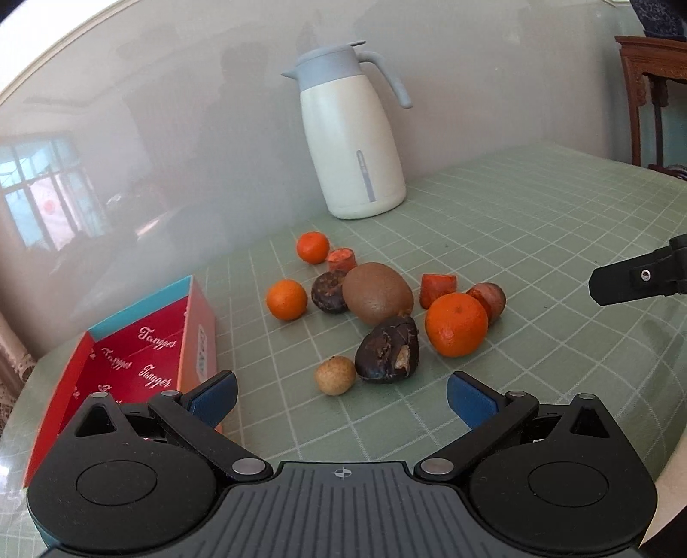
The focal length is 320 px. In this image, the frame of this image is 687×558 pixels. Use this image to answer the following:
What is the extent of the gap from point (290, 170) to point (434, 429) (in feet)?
1.575

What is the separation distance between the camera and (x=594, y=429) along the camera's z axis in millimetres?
66

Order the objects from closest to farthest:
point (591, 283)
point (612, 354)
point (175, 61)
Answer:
point (591, 283)
point (612, 354)
point (175, 61)

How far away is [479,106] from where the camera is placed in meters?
0.552

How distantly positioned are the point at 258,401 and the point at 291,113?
46.1 cm

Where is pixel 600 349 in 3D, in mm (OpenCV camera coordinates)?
(172, 35, 161)

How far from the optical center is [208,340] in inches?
11.19

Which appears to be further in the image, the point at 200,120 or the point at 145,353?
the point at 200,120

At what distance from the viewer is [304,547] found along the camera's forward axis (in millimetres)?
39

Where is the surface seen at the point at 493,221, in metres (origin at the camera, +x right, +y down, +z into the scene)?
(0.184, -0.091, 0.354)

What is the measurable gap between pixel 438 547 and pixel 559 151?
0.757 m

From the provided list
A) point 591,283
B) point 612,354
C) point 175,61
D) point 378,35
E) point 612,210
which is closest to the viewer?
point 591,283

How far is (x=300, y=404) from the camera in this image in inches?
8.54

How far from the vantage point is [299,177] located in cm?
52.9

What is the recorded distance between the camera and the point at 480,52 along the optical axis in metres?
0.494

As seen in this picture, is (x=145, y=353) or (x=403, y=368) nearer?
(x=403, y=368)

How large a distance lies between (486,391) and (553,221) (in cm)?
31.6

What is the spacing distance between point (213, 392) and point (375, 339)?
0.413 ft

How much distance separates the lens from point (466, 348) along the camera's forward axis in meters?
0.193

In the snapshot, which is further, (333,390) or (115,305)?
(115,305)

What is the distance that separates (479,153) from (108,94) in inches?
29.03

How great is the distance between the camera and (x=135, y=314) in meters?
0.321

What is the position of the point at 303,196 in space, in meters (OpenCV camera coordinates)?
(-0.070, -0.177, 0.546)
